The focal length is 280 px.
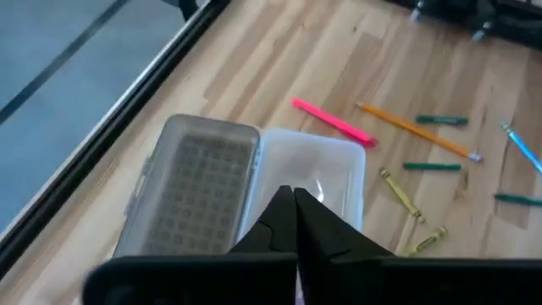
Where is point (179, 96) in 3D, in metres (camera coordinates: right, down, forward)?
(-0.146, -0.091, 0.424)

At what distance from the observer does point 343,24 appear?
468 millimetres

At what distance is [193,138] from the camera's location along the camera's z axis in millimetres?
390

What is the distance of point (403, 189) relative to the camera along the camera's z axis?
356 mm

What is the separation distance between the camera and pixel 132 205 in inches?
13.16

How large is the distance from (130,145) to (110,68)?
4.844 feet

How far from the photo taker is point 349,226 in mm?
71

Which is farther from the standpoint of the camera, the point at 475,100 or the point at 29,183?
the point at 29,183

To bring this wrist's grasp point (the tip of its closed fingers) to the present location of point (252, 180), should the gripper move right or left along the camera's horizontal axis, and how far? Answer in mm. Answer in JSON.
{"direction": "left", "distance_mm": 37}

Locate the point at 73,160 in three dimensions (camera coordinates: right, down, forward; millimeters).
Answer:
(-274, 8, 373)

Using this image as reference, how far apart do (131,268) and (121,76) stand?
1.794 metres

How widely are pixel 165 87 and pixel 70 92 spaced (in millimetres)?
1476

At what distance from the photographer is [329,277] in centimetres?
6.2

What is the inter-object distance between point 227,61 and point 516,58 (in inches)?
18.01

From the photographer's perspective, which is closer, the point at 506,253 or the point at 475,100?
the point at 506,253

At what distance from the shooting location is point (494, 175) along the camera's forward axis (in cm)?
35.8

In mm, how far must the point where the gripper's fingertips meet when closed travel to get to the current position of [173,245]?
279

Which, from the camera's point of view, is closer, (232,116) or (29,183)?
(232,116)

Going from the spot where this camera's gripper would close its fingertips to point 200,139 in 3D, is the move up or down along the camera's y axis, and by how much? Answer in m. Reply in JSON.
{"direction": "up", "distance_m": 0.041}

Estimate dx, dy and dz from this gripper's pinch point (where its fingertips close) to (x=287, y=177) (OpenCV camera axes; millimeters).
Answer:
(9, 11, 254)

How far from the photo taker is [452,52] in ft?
1.435

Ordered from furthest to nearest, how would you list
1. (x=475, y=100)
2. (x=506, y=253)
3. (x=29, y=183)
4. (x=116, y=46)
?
(x=116, y=46) → (x=29, y=183) → (x=475, y=100) → (x=506, y=253)

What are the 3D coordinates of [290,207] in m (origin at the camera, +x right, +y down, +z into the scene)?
(0.005, 0.017, 0.086)

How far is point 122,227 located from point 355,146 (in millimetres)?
326

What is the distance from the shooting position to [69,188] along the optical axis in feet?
1.204

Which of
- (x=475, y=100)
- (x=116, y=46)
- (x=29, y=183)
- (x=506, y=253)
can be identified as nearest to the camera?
(x=506, y=253)

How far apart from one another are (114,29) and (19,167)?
95.4 centimetres
